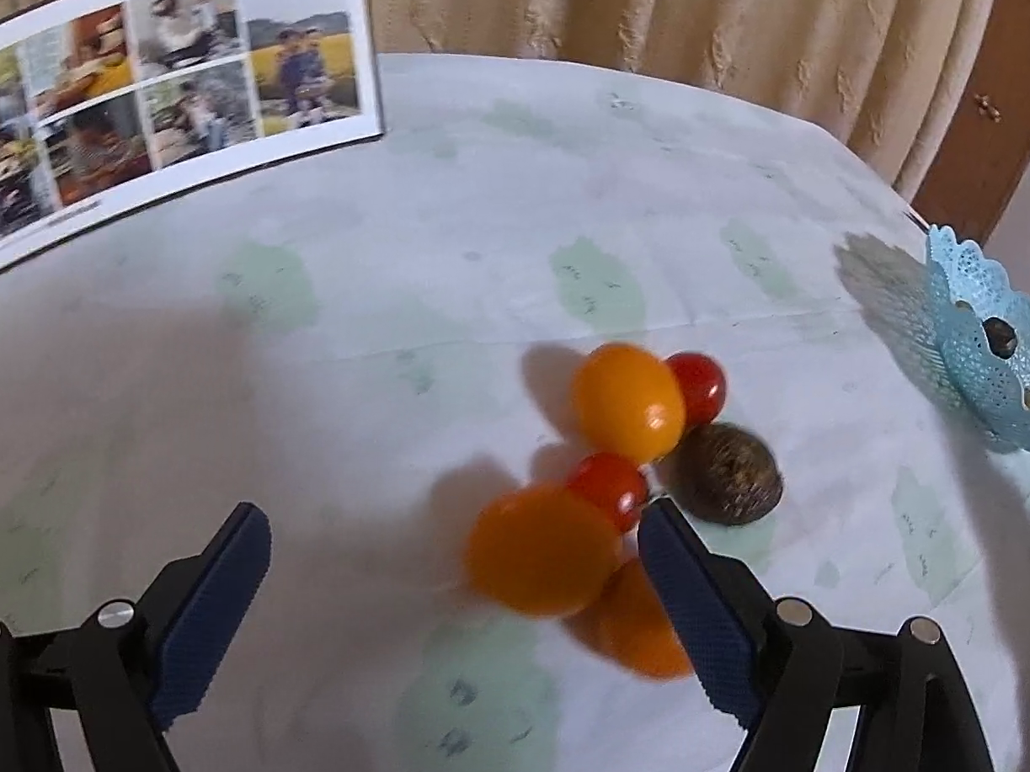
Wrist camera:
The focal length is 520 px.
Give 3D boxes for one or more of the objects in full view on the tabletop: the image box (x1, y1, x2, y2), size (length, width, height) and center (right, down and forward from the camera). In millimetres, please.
1. orange fruit: [465, 485, 622, 618], [37, 32, 31], [6, 50, 139] mm
2. orange fruit: [572, 343, 686, 466], [37, 31, 32], [37, 11, 175] mm

